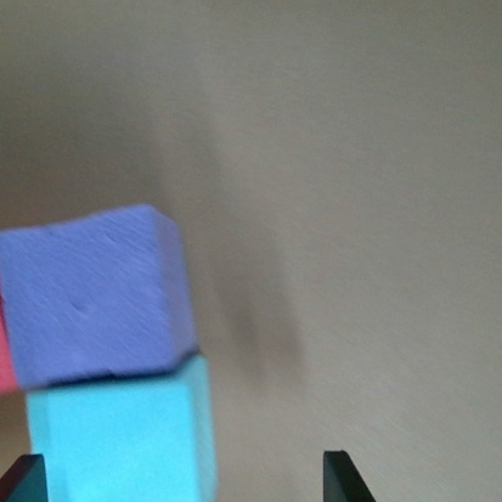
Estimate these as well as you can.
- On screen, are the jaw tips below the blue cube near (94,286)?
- Yes.
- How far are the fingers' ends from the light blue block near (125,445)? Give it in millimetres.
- About 21 mm.
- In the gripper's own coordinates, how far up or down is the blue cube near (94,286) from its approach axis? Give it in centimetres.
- Up 6.0 cm.
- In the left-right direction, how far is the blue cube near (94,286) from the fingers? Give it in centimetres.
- Left 3.2 cm.
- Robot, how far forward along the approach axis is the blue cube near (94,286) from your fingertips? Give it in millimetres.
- About 7 mm.
